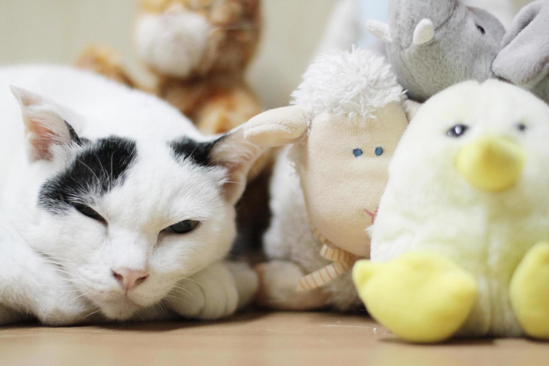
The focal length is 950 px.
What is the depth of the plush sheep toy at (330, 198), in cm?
46.9
